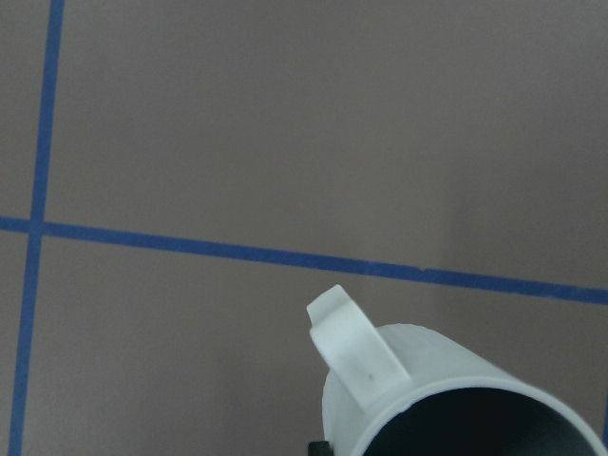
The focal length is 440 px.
- Camera-to-point (x=271, y=416) range? I need it in centimetres. Leave out the unit.
= 30.4
- Camera-to-point (x=582, y=36) range? I need it in centimetres. Leave out the unit.
= 28.7
- Camera-to-point (x=120, y=147) range? I need it in centimetres. Leave out the unit.
= 30.7
- Camera-to-point (x=508, y=128) range? I need it in centimetres. Leave out the unit.
= 29.1
- Camera-to-point (x=5, y=158) range? I need it in centimetres. Leave out the unit.
= 31.2
- Camera-to-point (x=113, y=122) range? I need it in centimetres. Leave out the unit.
= 30.7
- Checking: how far is point (x=120, y=147) from point (x=582, y=36)? I need it in centimetres. Leave out the unit.
= 31.8
- please estimate depth for point (x=572, y=218)
I need it in centimetres. Leave out the unit.
= 28.9
